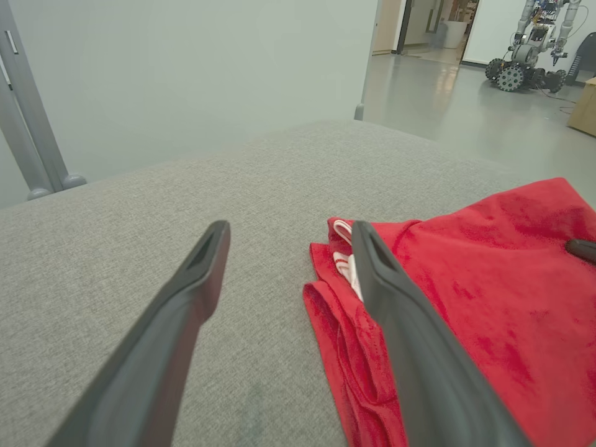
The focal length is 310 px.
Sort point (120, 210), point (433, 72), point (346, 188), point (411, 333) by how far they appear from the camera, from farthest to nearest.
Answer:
point (433, 72) → point (346, 188) → point (120, 210) → point (411, 333)

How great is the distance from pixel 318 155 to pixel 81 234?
284mm

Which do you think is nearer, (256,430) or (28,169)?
(256,430)

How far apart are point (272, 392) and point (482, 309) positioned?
138 millimetres

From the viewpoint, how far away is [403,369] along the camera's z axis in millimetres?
73

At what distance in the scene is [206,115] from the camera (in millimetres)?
727

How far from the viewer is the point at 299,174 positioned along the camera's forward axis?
0.356 m

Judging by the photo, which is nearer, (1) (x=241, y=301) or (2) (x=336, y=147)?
(1) (x=241, y=301)

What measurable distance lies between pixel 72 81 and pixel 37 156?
154 millimetres

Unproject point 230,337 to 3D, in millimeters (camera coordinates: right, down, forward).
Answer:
(-40, 67, 178)

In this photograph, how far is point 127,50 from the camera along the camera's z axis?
21.42 inches

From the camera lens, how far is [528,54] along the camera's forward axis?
112.40 inches

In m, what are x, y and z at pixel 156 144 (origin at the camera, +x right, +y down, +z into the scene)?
(-0.326, -0.183, 0.672)

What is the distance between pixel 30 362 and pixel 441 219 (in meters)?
0.282

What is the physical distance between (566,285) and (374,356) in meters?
0.139

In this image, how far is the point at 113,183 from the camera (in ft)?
1.088

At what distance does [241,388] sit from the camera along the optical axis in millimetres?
157

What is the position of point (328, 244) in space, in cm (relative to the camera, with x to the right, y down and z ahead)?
(2.4, 1.6, 24.6)

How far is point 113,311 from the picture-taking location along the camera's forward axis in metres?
0.184

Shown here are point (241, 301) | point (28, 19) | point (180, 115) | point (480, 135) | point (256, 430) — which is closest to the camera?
point (256, 430)

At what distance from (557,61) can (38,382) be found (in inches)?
163.86

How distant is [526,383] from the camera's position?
16.6cm

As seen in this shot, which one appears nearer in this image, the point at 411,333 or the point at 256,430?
the point at 411,333
